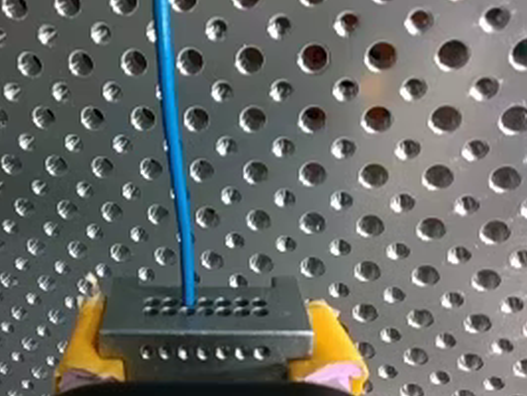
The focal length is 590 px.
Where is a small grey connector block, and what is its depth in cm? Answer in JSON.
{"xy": [230, 339], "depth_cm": 11.4}
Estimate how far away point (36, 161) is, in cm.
23.8
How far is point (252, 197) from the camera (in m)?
0.22
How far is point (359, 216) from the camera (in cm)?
21.3
